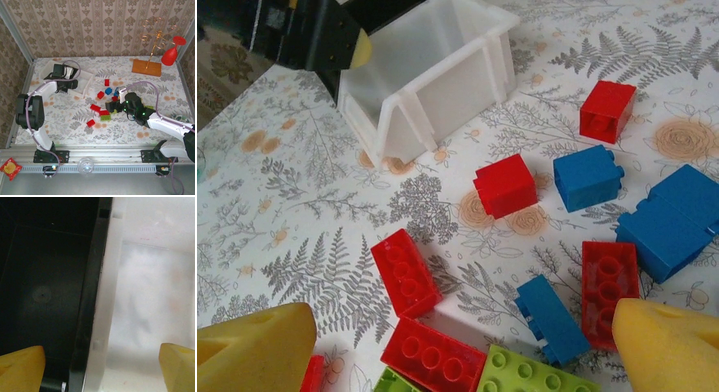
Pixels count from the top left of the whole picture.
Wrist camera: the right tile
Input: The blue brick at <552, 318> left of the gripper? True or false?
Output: false
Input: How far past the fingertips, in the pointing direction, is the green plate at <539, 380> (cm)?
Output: 4.8cm
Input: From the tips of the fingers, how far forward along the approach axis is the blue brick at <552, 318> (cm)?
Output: 6.7cm
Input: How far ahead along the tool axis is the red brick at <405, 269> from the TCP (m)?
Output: 0.126m
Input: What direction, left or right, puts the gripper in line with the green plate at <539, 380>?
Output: right
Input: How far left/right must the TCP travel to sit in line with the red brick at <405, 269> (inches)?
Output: left: 1.6in
